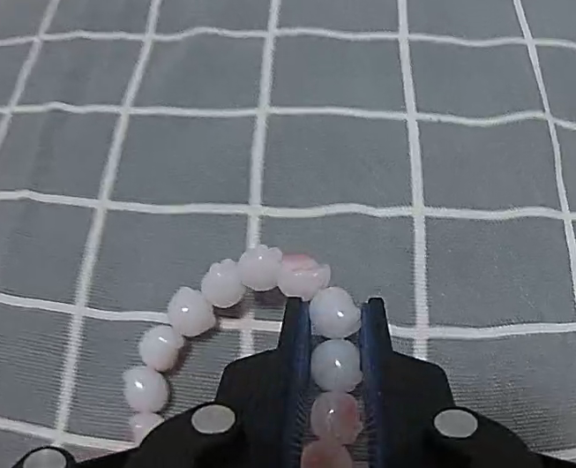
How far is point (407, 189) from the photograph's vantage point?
0.162 m

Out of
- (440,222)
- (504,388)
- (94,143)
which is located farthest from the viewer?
(94,143)

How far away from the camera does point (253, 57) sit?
0.622 feet

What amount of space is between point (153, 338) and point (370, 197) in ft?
0.248

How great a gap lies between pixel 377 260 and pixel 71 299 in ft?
0.297

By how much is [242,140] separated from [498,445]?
0.427 ft

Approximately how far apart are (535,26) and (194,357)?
6.84 inches

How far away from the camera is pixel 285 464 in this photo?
0.072m

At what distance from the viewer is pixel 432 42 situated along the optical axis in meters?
0.187

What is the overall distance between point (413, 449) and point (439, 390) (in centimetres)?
1.5

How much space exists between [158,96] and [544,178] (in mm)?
135

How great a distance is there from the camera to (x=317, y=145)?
17.2 cm

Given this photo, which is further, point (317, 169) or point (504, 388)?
point (317, 169)

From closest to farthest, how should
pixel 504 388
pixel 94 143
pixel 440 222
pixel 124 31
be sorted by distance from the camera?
pixel 504 388
pixel 440 222
pixel 94 143
pixel 124 31

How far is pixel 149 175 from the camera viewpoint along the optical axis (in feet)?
0.564

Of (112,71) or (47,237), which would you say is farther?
(112,71)

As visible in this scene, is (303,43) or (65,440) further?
(303,43)

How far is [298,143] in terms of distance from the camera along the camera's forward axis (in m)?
0.173

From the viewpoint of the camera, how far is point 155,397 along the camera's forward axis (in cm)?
13.2

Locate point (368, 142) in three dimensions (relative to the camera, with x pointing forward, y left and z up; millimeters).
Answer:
(171, -26, 29)

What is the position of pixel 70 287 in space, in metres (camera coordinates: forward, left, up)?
(0.154, 0.066, -0.017)

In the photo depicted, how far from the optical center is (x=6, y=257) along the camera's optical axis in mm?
159

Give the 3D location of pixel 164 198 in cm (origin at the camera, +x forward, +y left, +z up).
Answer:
(16.8, 3.9, 1.1)
